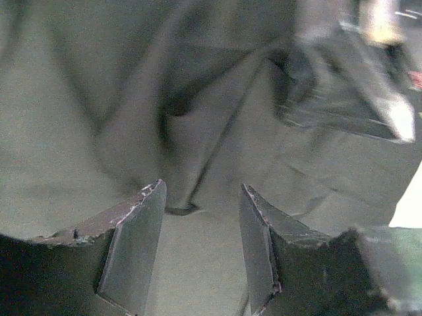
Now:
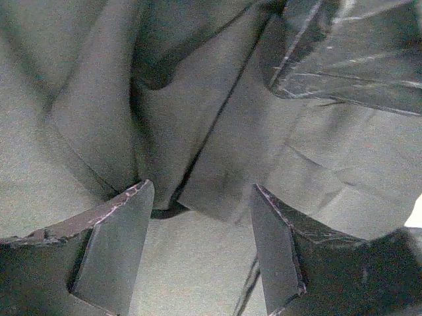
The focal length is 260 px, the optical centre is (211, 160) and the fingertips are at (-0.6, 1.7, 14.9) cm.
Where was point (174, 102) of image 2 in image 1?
[190, 125]
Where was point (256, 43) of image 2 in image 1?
[253, 79]
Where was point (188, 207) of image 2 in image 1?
[200, 207]
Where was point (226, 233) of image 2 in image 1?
[232, 229]
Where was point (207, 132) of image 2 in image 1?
[214, 148]
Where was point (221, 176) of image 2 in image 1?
[225, 182]
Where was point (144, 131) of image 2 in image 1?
[169, 148]
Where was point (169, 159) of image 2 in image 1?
[186, 169]
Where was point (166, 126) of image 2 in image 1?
[184, 143]
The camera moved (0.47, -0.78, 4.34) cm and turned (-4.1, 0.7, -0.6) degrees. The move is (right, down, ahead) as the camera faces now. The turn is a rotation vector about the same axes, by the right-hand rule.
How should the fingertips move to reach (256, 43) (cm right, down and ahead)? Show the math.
Same point in image 1: (253, 79)
Lens distortion: small
With the camera's turn undone = (253, 79) rotated by (4.1, -0.7, 0.6) degrees = (252, 59)
Disparity in y = 59 - 43 = 16 px
Pixels from centre = 59 - 160 = -101 px
Depth = (focal length × move down - pixels from centre × move ahead) / disparity = (260 × (-0.78) - (-101) × 4.34) / 16 = (-202.8 - (-438.34)) / 16 = 235.54 / 16 = 14.7 cm
Right of the camera = (x - centre x) × depth / focal length = (256 - 211) × 14.7 / 260 = 2.5 cm
Down from the camera = (y - centre y) × depth / focal length = (43 - 160) × 14.7 / 260 = -6.6 cm
From the fingertips = (right, down, depth) - fingertips = (2.5, -6.6, 14.7) - (-0.6, 1.7, 14.9) = (3.1, -8.3, -0.2) cm
Would the fingertips close on that exact spot? no
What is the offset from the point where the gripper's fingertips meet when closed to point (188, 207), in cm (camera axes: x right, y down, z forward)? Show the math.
Same point in image 1: (200, 207)
Lens distortion: small
With the camera's turn undone = (200, 207) rotated by (4.1, -0.7, 0.6) degrees = (197, 188)
Disparity in y = 188 - 207 = -19 px
Pixels from centre = 188 - 160 = 28 px
Depth = (focal length × move down - pixels from centre × move ahead) / disparity = (260 × (-0.78) - 28 × 4.34) / (-19) = (-202.8 - 121.52) / (-19) = -324.32 / (-19) = 17.1 cm
Right of the camera = (x - centre x) × depth / focal length = (188 - 211) × 17.1 / 260 = -1.5 cm
Down from the camera = (y - centre y) × depth / focal length = (207 - 160) × 17.1 / 260 = 3.1 cm
From the fingertips = (right, down, depth) - fingertips = (-1.5, 3.1, 17.1) - (-0.6, 1.7, 14.9) = (-0.9, 1.4, 2.2) cm
Would the fingertips close on that exact spot? no
